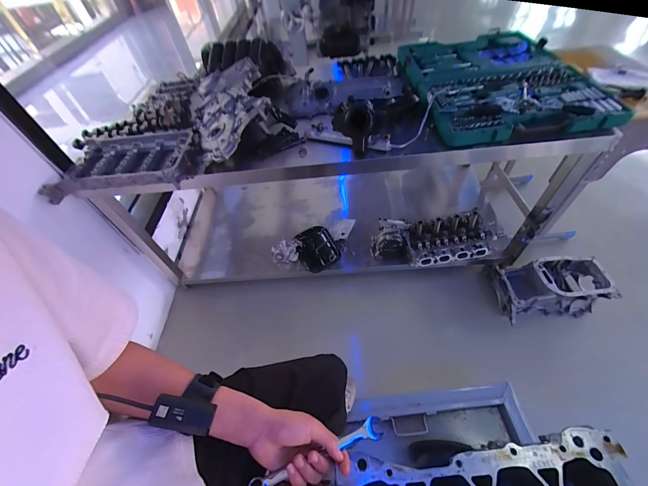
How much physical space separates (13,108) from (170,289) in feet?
3.137

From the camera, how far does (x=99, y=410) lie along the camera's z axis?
266 millimetres

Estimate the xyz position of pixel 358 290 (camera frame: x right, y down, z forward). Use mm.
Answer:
(200, 279, 1681)

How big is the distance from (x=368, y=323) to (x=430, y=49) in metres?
1.364

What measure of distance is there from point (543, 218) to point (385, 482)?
129.7cm

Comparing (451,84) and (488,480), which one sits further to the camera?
(451,84)

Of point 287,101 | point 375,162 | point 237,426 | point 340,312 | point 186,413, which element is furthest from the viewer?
point 340,312

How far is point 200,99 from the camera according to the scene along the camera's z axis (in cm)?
127.5

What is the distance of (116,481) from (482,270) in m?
1.495

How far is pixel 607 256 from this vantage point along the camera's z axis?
1304mm

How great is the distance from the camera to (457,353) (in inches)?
59.74

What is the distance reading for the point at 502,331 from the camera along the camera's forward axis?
4.662 ft

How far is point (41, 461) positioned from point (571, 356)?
174.7 centimetres

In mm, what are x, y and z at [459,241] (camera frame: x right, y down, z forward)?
(631, -6, 1341)

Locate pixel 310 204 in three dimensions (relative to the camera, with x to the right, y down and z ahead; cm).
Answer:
(-8.2, -23.9, 178.9)

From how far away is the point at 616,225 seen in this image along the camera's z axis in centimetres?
140.9

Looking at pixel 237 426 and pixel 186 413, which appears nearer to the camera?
pixel 186 413

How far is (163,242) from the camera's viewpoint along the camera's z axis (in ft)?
5.057

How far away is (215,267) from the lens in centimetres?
159.0

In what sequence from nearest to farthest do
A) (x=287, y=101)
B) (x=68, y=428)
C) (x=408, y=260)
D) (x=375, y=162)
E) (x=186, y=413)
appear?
(x=68, y=428)
(x=186, y=413)
(x=375, y=162)
(x=287, y=101)
(x=408, y=260)

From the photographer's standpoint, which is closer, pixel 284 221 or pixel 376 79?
pixel 376 79

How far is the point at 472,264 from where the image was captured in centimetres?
141.6

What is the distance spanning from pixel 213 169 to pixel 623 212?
1.966 meters
